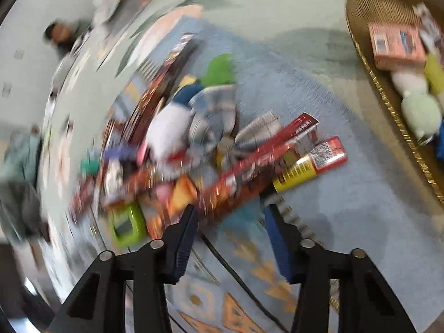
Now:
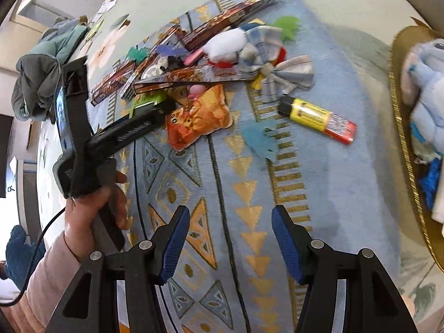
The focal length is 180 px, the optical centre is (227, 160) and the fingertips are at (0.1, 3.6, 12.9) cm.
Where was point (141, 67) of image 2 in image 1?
[100, 178]
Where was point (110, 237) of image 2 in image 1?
out of view
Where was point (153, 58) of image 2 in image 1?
[106, 165]
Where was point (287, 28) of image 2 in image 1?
[224, 72]
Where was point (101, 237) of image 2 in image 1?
out of view
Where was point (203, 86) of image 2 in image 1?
[167, 187]
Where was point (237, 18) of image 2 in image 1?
[165, 85]
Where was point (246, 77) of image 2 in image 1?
[206, 160]
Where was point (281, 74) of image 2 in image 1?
[245, 147]
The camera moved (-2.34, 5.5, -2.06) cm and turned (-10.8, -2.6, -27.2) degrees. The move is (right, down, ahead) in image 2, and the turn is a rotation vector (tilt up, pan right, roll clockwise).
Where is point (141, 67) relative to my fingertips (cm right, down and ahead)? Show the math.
In image 1: (100, 178)
Lens distortion: too large to triangulate
Depth ≈ 24.7 cm
Right of the camera ≈ -14.3 cm
Down from the camera ≈ -15.6 cm
From the fingertips = (right, down, depth) - fingertips = (-14.3, -15.6, 24.7) - (0.1, 3.6, 12.9) = (-14.4, -19.2, 11.8) cm
Between the fingers? no
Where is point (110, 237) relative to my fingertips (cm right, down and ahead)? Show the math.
In image 1: out of view, so can't triangulate
Depth ≈ 16.1 cm
Right of the camera ≈ -13.4 cm
Down from the camera ≈ 8.9 cm
From the fingertips = (right, down, depth) - fingertips = (-13.4, 8.9, 16.1) - (0.1, 3.6, 12.9) = (-13.5, 5.3, 3.2) cm
Between the fingers? no
